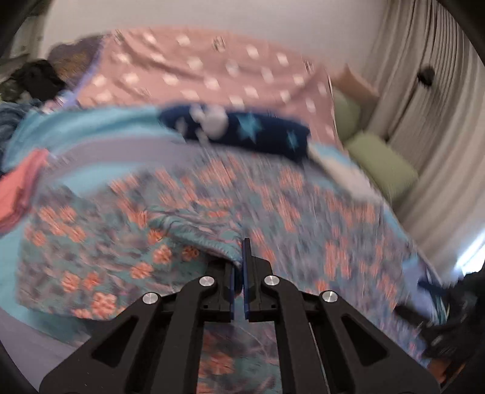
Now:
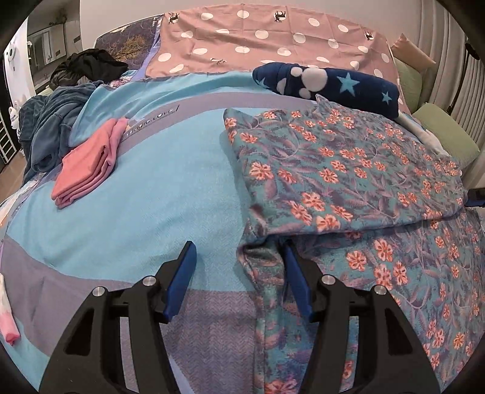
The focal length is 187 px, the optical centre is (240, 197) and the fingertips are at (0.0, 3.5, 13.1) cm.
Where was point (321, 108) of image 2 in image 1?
[199, 160]
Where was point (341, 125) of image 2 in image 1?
[215, 182]
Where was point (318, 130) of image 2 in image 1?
[176, 194]
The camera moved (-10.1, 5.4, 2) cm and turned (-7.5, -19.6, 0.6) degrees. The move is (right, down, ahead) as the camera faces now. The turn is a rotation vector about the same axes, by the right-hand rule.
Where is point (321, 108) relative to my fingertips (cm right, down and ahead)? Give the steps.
Same point in image 1: (199, 160)
Lens distortion: too large to triangulate
Depth ≈ 26.4 cm
Right of the camera ≈ 13.5 cm
Down from the camera ≈ -14.9 cm
Offset = (right, down, depth) - fingertips = (13.5, -14.9, 26.4) - (0.0, 3.5, 13.1) = (13.5, -18.4, 13.3) cm
Between the fingers? no
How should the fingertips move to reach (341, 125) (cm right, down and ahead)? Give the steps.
Same point in image 1: (215, 182)
Lens distortion: too large to triangulate
Depth ≈ 23.8 cm
Right of the camera ≈ 15.3 cm
Down from the camera ≈ -10.9 cm
Offset = (right, down, depth) - fingertips = (15.3, -10.9, 23.8) - (0.0, 3.5, 13.1) = (15.3, -14.4, 10.7) cm
Between the fingers? no
